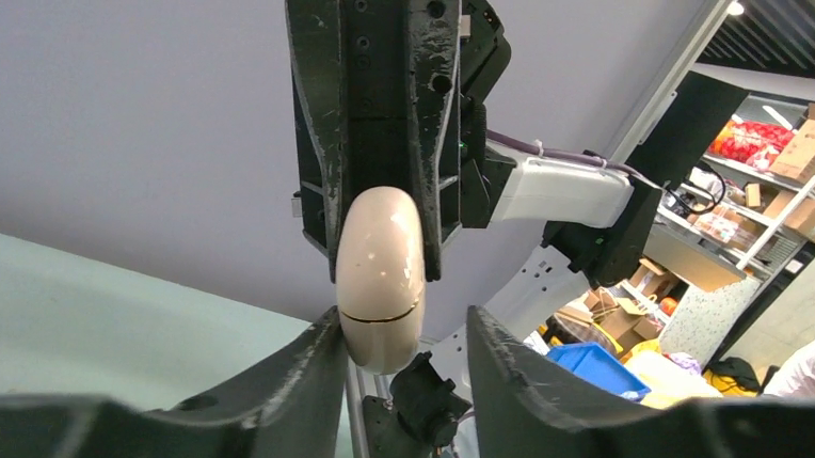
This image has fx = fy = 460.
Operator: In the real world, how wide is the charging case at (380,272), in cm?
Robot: 2.4
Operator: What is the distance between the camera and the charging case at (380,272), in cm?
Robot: 11.5
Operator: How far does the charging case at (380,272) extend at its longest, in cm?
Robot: 5.1
